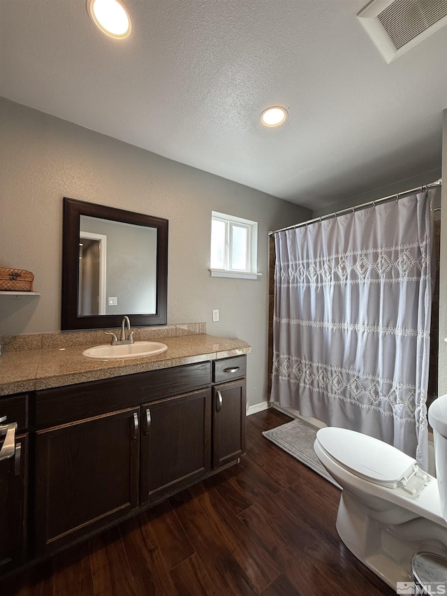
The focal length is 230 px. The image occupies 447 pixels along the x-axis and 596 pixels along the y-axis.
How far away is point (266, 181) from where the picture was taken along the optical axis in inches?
92.0

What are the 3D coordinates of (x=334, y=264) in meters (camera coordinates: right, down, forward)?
(0.99, -0.30, 2.08)

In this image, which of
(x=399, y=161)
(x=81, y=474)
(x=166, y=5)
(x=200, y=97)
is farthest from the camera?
(x=399, y=161)

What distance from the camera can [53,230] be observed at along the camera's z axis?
1.52m

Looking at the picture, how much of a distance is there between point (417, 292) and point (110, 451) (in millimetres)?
2107

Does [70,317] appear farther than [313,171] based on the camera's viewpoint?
No

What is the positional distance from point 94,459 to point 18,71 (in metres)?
2.02

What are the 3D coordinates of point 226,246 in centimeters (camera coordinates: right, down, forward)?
(3, -54, 245)

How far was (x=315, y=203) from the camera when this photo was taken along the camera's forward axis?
9.42ft

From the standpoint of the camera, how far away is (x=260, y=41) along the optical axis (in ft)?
3.45

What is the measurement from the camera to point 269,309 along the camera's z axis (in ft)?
8.91

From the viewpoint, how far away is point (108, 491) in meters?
1.19

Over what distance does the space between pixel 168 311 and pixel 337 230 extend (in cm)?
164

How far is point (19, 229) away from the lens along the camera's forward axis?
4.68ft

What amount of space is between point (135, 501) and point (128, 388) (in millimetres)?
618

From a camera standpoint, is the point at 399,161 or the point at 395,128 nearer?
the point at 395,128

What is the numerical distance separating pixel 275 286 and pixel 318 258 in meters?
0.58

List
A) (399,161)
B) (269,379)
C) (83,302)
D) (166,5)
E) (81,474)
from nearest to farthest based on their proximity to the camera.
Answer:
(166,5) → (81,474) → (83,302) → (399,161) → (269,379)

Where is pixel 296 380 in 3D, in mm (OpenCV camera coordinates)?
(748, 845, 2395)

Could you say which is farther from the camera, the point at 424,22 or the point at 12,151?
the point at 12,151

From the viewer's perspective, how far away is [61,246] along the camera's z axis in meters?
1.55

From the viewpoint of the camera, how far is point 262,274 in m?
2.64

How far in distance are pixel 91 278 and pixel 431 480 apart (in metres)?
2.21
